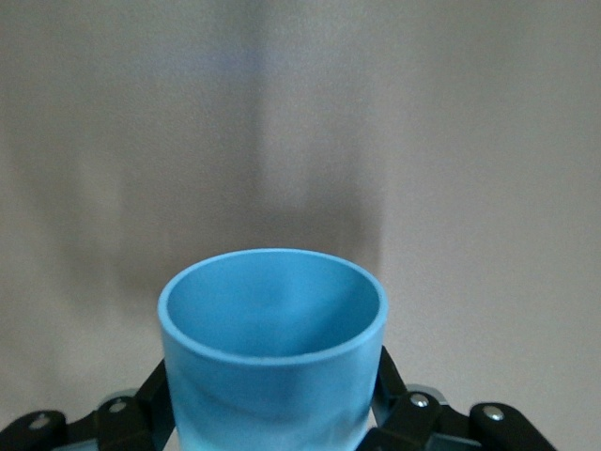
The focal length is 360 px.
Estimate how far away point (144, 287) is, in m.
0.168
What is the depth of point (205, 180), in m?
0.162
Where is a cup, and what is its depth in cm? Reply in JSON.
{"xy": [274, 331], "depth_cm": 16.3}
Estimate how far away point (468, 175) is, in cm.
17.7
